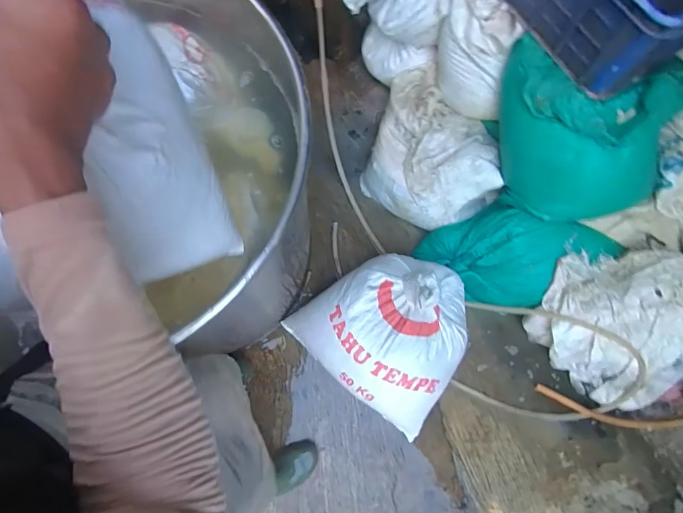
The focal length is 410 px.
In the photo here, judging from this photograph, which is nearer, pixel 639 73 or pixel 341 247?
pixel 639 73

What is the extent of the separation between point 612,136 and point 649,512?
1.16 metres

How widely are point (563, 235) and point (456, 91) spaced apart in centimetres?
52.5

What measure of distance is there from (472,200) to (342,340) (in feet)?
2.06

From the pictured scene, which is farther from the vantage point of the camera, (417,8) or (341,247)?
(341,247)

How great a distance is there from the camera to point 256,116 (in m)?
0.89

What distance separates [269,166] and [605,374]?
1.17 m

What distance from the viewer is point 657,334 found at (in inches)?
45.64

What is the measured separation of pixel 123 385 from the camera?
0.23 m

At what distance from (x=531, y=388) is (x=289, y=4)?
5.318 ft

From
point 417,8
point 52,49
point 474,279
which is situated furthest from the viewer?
point 474,279

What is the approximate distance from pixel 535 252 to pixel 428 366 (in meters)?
0.46

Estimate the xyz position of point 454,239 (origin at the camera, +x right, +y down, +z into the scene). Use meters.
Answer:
(0.357, -0.053, 1.320)

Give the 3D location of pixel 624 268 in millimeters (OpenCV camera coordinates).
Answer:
(808, 35, 1197)

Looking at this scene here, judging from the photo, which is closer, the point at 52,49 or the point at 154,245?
the point at 52,49

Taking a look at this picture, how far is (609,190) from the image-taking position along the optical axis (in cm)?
115.7

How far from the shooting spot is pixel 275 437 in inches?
50.25

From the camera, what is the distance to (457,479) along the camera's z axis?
1281 millimetres

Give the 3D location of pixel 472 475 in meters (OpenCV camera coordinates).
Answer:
(0.407, 0.681, 1.289)

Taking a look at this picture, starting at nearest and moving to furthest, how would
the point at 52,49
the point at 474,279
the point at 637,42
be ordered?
the point at 52,49
the point at 637,42
the point at 474,279

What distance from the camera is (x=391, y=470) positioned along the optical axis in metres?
1.28

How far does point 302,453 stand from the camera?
4.083ft

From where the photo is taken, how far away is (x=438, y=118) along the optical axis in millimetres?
1286
